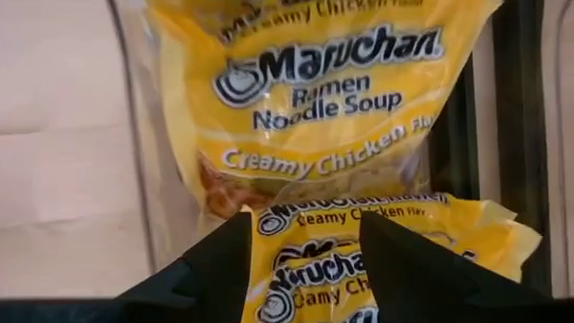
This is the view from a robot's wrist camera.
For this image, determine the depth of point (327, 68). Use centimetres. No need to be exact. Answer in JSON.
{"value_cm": 15}

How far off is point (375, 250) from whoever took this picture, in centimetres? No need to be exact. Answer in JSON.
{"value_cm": 10}

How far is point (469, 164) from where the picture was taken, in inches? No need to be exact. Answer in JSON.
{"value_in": 9}

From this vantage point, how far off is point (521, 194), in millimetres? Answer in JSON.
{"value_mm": 241}

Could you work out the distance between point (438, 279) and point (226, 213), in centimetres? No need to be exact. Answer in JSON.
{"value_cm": 11}

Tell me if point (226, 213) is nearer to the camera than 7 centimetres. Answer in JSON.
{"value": false}

